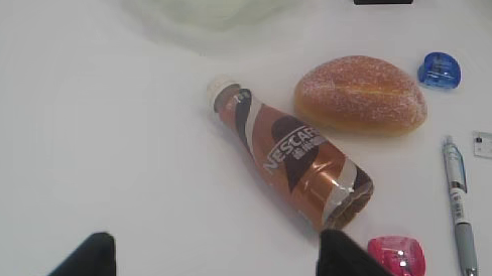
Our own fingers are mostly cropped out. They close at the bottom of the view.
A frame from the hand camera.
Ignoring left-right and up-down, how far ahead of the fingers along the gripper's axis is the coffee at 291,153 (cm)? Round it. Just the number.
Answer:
25
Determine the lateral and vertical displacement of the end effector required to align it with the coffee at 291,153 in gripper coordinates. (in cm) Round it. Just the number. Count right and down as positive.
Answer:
6, 8
